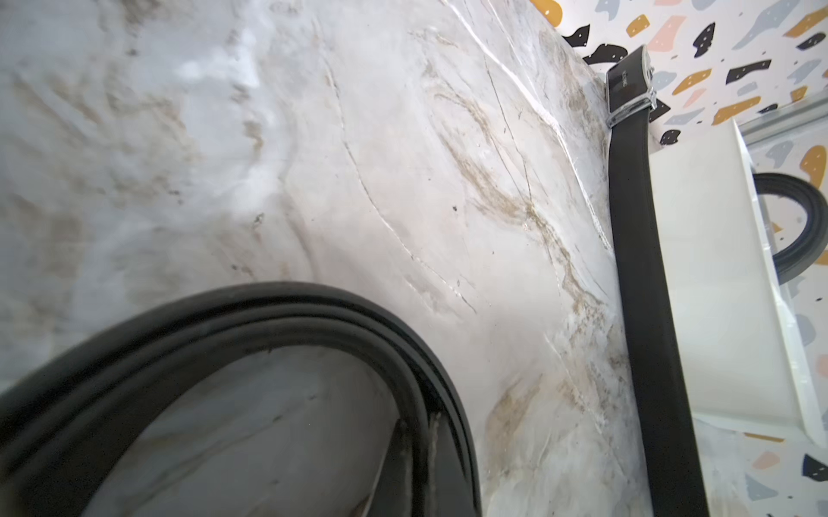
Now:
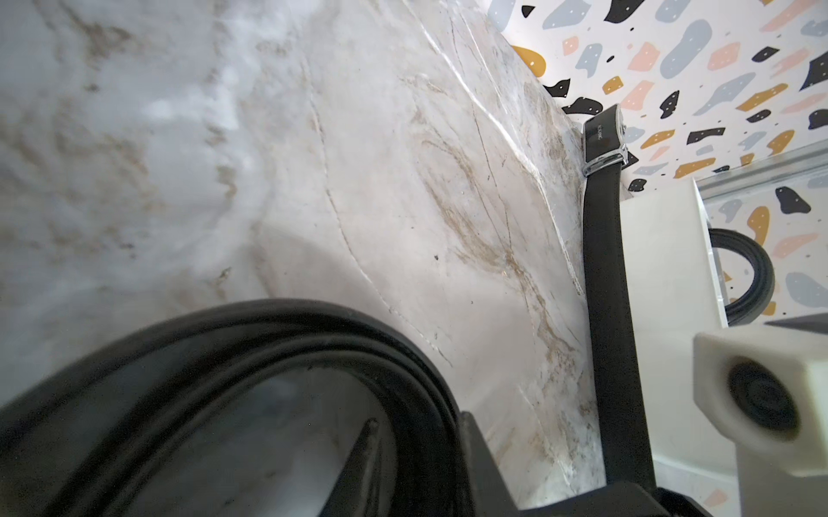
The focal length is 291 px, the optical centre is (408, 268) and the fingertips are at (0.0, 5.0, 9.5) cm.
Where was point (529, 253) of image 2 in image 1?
[551, 206]
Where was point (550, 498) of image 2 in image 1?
[581, 444]
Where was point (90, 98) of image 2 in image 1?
[132, 62]
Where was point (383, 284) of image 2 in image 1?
[404, 232]
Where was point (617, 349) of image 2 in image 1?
[649, 302]
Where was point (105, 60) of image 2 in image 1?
[140, 27]
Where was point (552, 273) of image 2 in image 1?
[576, 226]
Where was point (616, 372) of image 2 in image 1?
[648, 326]
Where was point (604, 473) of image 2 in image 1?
[639, 425]
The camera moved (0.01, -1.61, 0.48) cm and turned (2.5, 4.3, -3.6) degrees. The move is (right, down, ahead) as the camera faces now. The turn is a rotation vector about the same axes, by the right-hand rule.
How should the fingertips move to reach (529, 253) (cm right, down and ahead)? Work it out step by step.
In image 1: (551, 206)
Lens distortion: small, but non-square pixels can throw off triangulation
Estimated depth ~ 21.1 cm
Right of the camera = (x - centre x) * depth / focal length = (529 - 408) * 21.1 / 291 = 8.8 cm
Down from the camera = (y - centre y) * depth / focal length = (253 - 268) * 21.1 / 291 = -1.1 cm
Offset = (right, down, depth) - fingertips = (8.8, -1.1, 21.1) - (0.0, 5.0, 9.5) = (8.8, -6.1, 11.6) cm
Between the fingers? no
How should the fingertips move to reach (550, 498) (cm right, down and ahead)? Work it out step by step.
In image 1: (581, 444)
Lens distortion: small, but non-square pixels can throw off triangulation
Estimated depth ~ 17.5 cm
Right of the camera ~ 8.5 cm
Down from the camera ~ 13.0 cm
Offset = (right, down, depth) - fingertips = (8.5, 13.0, 17.5) - (0.0, 5.0, 9.5) = (8.5, 8.0, 8.0) cm
Between the fingers? no
